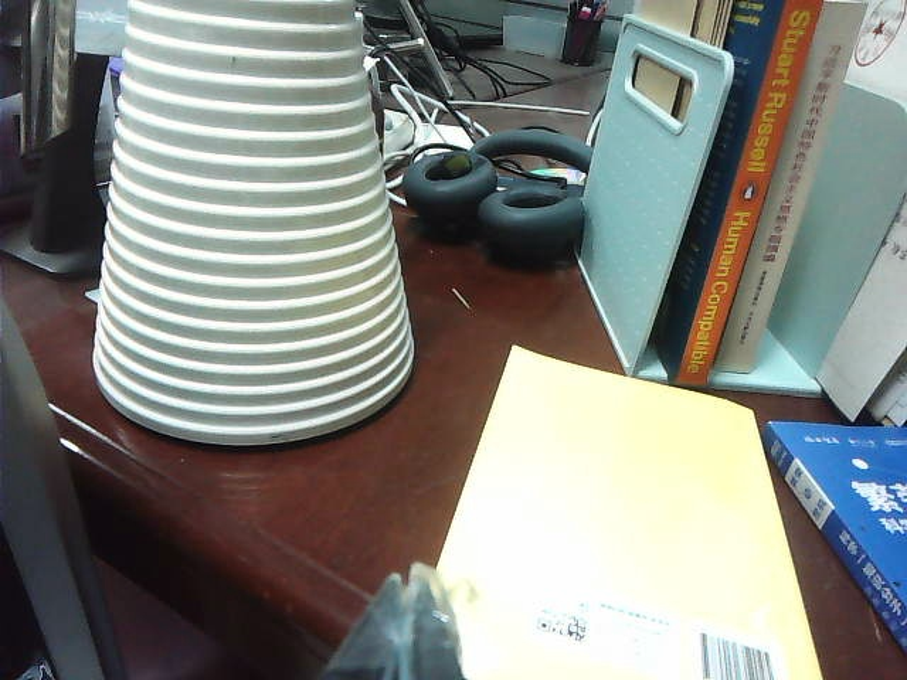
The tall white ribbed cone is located 21 cm from the end effector's fingertips.
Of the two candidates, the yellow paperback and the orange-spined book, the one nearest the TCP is the yellow paperback.
